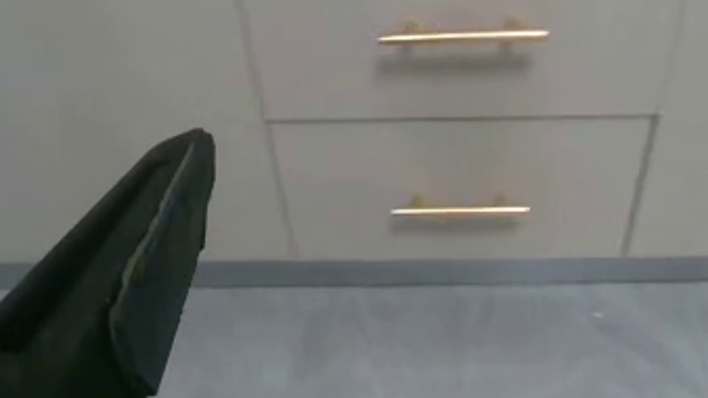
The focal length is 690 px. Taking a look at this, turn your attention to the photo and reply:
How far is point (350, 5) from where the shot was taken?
631 mm

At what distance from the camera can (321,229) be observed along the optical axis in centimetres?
85.5

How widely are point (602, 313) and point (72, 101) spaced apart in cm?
65.8

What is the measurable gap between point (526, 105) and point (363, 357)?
0.36 meters

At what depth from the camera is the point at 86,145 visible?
78.9cm

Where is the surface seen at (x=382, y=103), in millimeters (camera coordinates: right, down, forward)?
(31, -99, 706)

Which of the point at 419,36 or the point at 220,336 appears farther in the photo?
the point at 220,336

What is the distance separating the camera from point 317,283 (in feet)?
3.06

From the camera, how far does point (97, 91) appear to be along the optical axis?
2.398ft

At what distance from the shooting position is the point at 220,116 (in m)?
0.74

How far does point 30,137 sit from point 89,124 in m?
0.07

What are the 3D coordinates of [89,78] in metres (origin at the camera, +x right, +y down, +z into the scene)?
(-0.267, -0.124, 0.721)

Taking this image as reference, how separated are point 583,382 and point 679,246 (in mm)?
222

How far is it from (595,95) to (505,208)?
0.18m

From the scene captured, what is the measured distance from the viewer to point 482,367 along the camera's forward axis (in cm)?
80.7

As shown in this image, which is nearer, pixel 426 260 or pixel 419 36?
pixel 419 36

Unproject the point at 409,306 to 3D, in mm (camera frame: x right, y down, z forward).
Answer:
(73, 138, 884)

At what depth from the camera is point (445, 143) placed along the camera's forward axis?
0.74 meters

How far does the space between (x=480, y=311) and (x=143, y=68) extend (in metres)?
0.49

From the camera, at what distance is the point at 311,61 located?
678 millimetres
